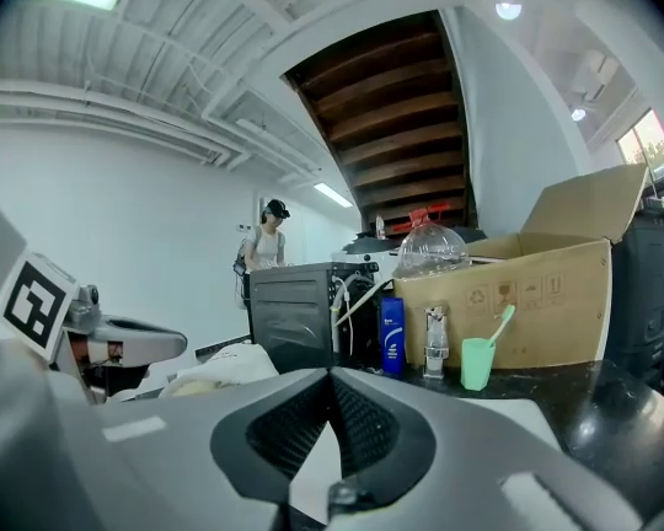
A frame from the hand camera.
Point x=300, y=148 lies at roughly 226 cm from the camera.
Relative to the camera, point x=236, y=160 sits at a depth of 195 cm.
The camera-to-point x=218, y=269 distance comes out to 195 cm.
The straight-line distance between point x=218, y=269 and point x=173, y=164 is 133 cm.
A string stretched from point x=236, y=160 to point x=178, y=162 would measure 68 cm.
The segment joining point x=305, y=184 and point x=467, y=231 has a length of 250 cm.
